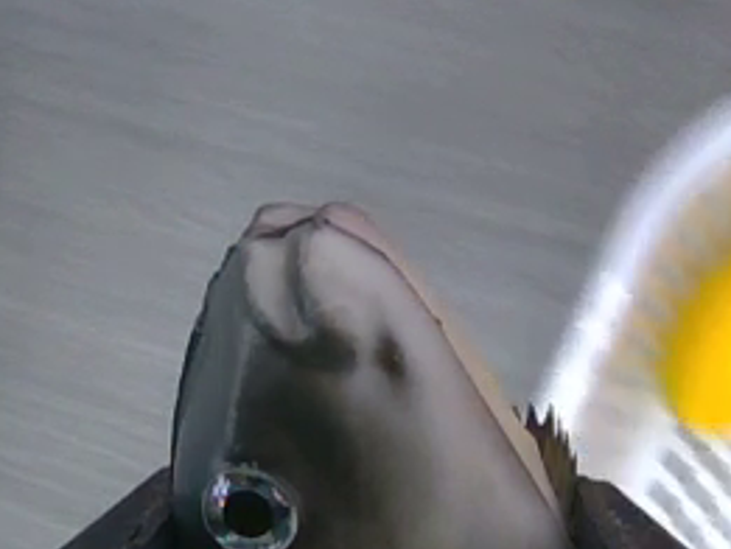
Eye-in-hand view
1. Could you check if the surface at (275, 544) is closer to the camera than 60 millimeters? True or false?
false
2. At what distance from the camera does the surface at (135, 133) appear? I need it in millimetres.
439 millimeters
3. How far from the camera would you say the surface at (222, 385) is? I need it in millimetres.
114 millimeters
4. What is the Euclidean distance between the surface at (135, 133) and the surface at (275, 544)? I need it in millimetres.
344 millimeters
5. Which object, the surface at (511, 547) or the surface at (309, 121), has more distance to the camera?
the surface at (309, 121)
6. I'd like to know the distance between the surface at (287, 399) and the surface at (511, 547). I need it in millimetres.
32 millimeters
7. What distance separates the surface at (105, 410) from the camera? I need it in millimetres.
444 millimeters
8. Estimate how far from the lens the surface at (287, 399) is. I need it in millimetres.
112 millimeters
